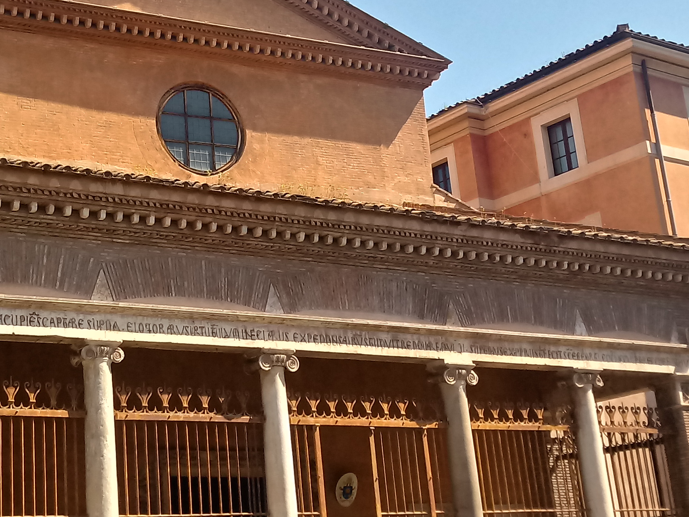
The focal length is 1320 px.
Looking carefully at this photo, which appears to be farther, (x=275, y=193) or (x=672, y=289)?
(x=672, y=289)

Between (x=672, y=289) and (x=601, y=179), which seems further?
(x=601, y=179)

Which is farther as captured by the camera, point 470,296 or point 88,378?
point 470,296

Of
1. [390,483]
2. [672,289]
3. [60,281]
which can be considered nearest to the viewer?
[60,281]

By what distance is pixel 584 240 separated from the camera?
17011mm

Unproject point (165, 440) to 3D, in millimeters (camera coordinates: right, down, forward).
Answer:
(-1853, 1869, 13697)

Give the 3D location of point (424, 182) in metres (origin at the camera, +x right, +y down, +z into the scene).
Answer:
(1.09, -1.07, 18.59)

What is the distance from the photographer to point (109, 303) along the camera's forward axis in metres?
13.2

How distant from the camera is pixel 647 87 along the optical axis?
23671 mm

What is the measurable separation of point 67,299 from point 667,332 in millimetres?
8676

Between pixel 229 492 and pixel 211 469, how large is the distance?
31.2 inches

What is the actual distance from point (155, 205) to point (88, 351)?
163 cm

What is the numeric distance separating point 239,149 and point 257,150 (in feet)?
0.81

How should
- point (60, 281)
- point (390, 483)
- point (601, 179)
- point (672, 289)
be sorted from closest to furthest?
1. point (60, 281)
2. point (390, 483)
3. point (672, 289)
4. point (601, 179)

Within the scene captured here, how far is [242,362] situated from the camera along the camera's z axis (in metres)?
15.3

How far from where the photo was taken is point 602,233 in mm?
17127

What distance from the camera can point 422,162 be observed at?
1871cm

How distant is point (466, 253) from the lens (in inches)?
629

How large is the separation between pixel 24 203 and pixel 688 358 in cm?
955

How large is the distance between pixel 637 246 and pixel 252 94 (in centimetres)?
534

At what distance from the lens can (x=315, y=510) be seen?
14.7 metres

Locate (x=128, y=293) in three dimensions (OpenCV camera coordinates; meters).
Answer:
(-2.20, 0.36, 13.40)

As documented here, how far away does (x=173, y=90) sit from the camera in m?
16.7
